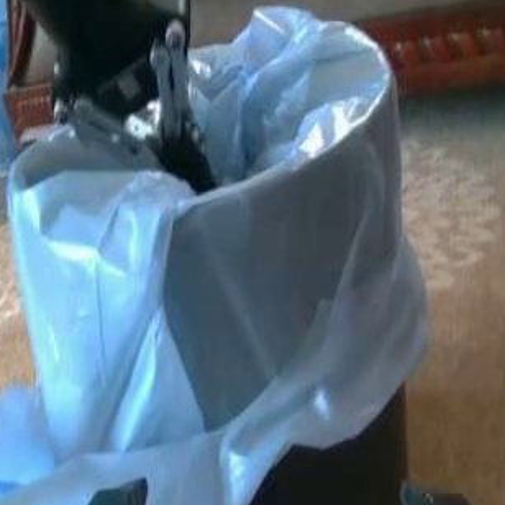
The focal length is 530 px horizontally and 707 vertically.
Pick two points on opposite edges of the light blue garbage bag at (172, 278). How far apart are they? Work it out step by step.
True size ≈ 21.3 cm
Opposite edges: (12, 235), (425, 347)
Size in pixels = √((425 − 12)² + (347 − 235)²) = 428 px
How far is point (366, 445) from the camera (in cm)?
31.1
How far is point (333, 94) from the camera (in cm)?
30.7
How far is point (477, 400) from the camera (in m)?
0.476
